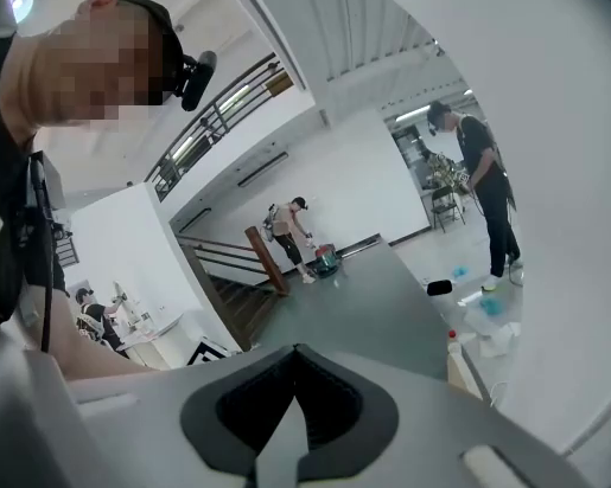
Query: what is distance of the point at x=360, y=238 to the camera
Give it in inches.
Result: 148.6in
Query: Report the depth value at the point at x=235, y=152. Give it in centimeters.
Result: 266.1cm
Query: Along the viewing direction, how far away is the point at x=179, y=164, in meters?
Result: 3.185m
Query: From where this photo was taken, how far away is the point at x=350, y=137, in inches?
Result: 132.6in
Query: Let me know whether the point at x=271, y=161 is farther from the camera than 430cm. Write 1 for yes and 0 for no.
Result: 0
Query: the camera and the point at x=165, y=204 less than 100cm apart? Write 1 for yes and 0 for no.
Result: 0
